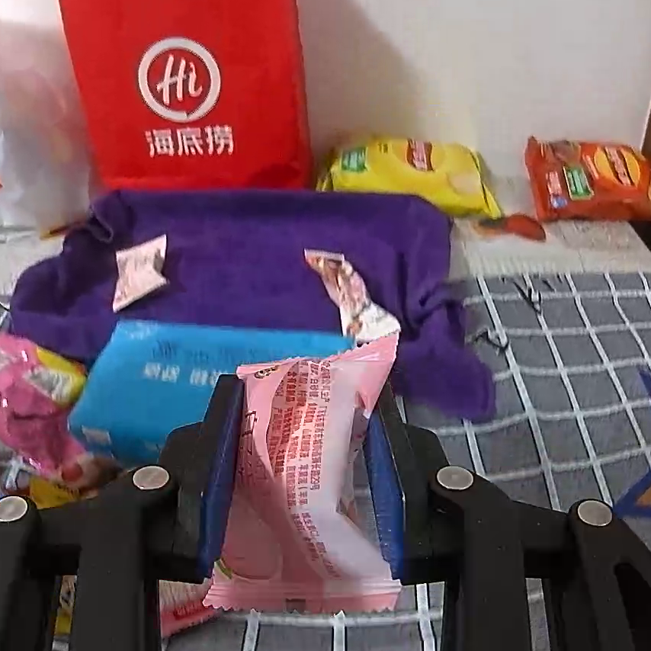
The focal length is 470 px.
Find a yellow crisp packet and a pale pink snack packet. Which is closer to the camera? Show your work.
Yellow crisp packet: pixel (439, 171), depth ~ 47.2 cm
Pale pink snack packet: pixel (295, 550), depth ~ 8.9 cm
Depths: 8.9 < 47.2
Closer to the camera: pale pink snack packet
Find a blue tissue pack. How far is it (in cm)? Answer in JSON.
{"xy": [151, 382], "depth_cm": 24.4}
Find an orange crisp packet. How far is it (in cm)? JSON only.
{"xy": [608, 182], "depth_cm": 45.1}
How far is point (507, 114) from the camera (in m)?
0.507
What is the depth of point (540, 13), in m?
0.423
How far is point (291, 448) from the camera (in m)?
0.095
